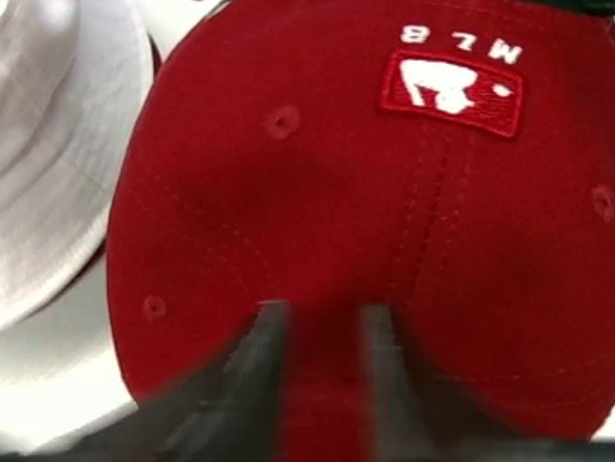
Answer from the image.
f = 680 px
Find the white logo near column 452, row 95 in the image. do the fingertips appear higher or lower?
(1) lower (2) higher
1

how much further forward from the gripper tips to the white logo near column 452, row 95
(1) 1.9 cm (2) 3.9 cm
2

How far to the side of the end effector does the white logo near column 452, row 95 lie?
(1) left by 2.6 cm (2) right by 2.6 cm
2

